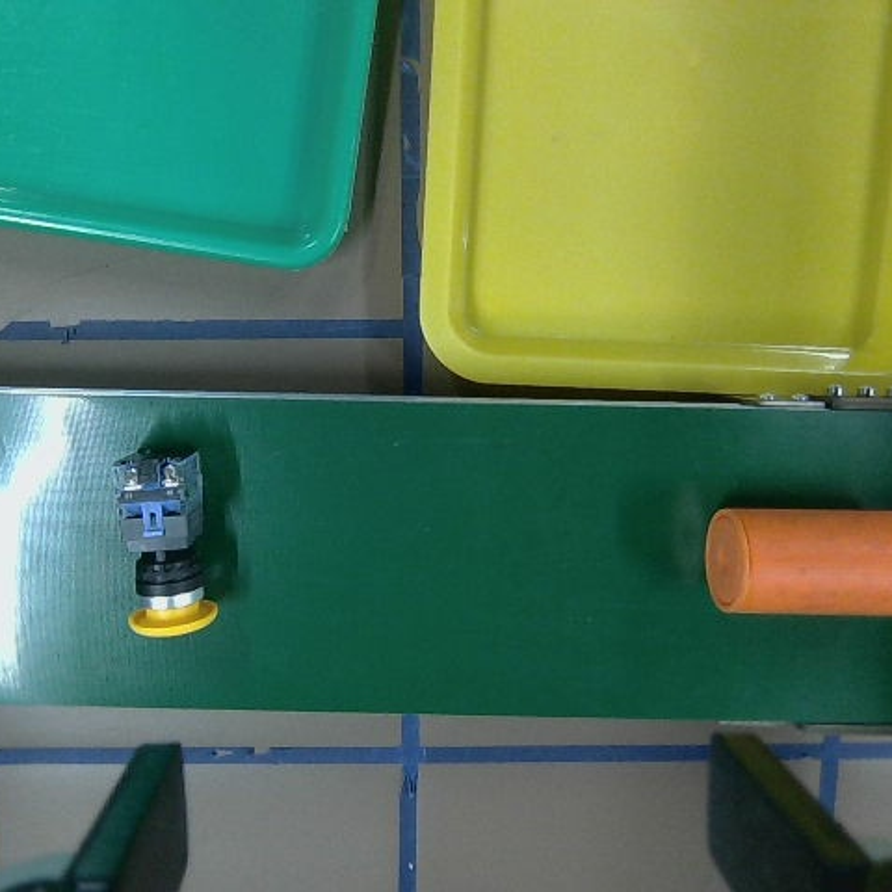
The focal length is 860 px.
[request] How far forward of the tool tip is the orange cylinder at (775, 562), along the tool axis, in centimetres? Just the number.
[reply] 20.5
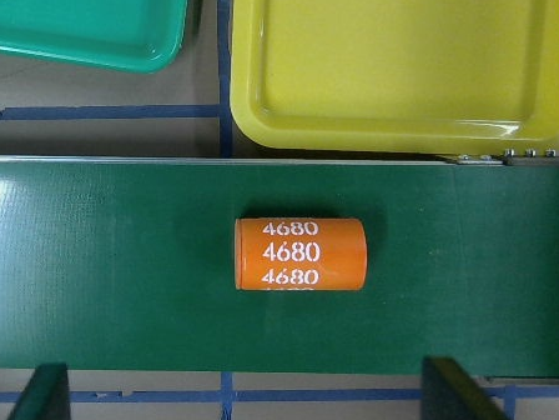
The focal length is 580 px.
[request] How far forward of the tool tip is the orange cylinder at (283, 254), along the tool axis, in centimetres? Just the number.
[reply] 20.8
